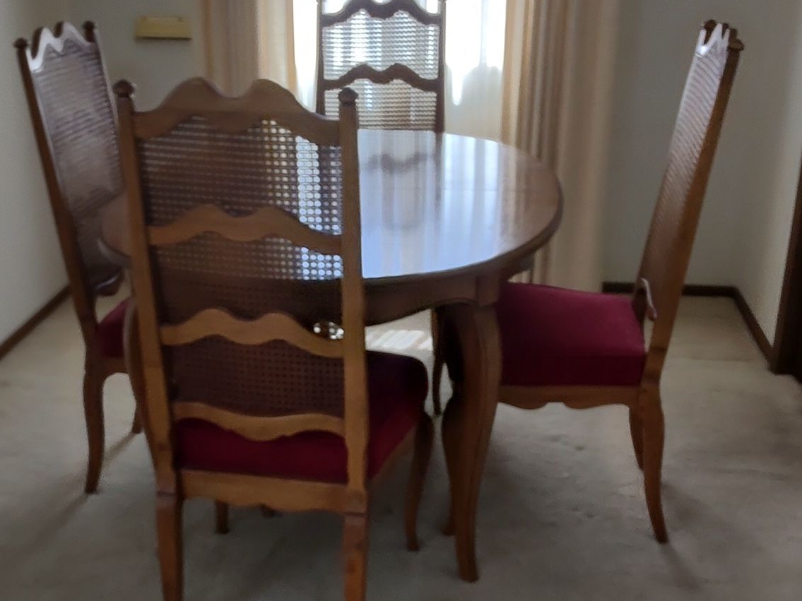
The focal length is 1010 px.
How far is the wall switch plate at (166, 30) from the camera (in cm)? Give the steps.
Edge pixels: (134, 28), (190, 28)
Actual span ≈ 21.1 cm
Apparent span = 190 - 134 = 56 px
Depth = focal length * actual span / apparent span = 1010 * 21.1 / 56 = 380.6 cm
